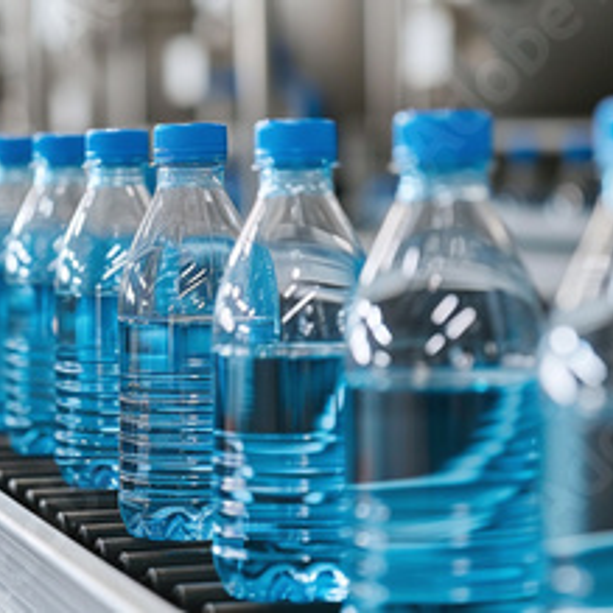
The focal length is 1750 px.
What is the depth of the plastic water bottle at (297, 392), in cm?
108.5
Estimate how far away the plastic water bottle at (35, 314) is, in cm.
161.4
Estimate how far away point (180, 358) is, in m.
1.248
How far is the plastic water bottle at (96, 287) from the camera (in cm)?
143.3
